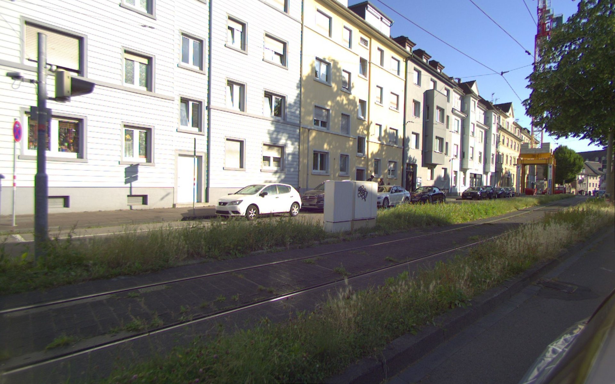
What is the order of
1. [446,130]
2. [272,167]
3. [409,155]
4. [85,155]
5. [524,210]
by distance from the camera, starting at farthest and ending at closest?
[446,130] > [409,155] > [524,210] > [272,167] > [85,155]

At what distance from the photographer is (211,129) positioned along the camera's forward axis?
15.7m

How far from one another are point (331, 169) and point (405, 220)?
1215 cm

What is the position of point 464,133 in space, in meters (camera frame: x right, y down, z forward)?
(21.94, -7.20, 43.24)

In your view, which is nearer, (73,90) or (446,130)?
(73,90)

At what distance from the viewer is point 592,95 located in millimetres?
18789

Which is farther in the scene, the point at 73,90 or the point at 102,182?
the point at 102,182

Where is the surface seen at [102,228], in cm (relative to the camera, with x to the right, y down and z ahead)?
(-604, 116, 957)

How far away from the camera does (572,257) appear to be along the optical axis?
6.95 meters

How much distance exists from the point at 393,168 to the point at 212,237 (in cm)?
2623

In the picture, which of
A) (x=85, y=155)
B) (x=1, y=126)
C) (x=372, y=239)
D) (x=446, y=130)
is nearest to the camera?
(x=372, y=239)

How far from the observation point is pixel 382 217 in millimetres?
10599

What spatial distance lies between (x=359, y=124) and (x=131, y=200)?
57.4 ft

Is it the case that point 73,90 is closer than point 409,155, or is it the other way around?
point 73,90

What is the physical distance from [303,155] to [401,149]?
13.6m

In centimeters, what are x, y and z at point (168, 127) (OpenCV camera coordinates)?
(-600, -261, 1411)

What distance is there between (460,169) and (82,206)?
139ft

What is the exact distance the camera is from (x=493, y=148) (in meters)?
51.1

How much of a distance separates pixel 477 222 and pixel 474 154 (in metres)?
35.6

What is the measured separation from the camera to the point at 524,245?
6.45 metres

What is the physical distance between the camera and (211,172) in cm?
1576

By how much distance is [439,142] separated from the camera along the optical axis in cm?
3522

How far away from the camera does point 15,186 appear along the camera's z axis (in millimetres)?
10537
